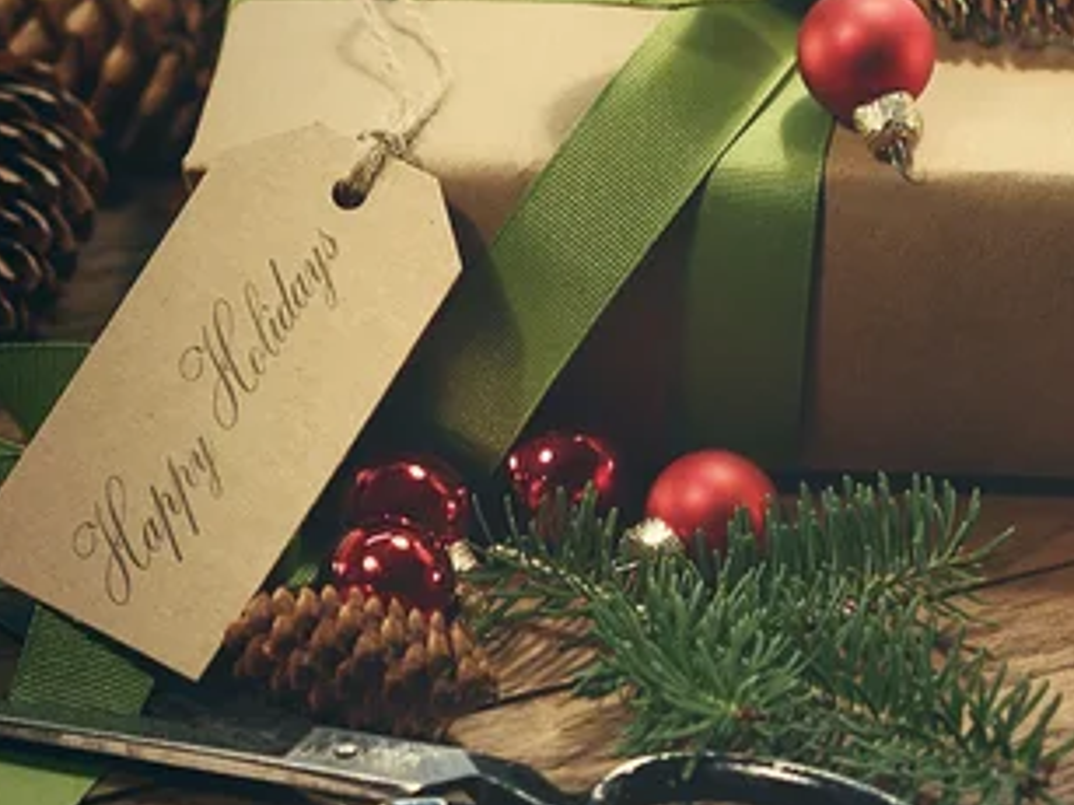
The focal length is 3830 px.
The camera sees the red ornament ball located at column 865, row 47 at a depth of 628mm.
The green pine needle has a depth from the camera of 611mm.
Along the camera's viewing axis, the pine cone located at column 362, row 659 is 602mm out.
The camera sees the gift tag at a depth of 627mm.
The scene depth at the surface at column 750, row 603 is 617mm.
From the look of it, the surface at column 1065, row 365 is 650mm from the camera.
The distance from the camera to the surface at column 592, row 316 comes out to 640mm.
